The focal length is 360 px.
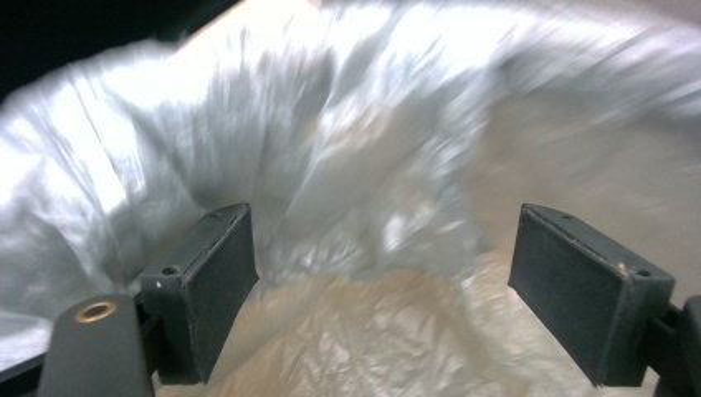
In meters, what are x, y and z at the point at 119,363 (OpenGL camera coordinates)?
(-0.032, -0.023, -0.049)

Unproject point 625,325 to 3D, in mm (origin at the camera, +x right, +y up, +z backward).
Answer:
(50, -23, -64)

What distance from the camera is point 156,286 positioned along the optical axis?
62 mm

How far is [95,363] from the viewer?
49mm

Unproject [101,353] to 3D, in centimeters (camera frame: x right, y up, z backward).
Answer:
(-3.5, -2.2, -5.1)

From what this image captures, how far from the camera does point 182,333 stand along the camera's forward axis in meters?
0.065

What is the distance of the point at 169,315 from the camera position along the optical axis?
0.064m

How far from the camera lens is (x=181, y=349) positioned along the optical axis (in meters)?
0.066

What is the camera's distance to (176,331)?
0.065m

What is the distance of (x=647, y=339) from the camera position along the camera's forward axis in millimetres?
64

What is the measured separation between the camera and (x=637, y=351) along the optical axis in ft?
0.216

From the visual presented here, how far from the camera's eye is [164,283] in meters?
0.062
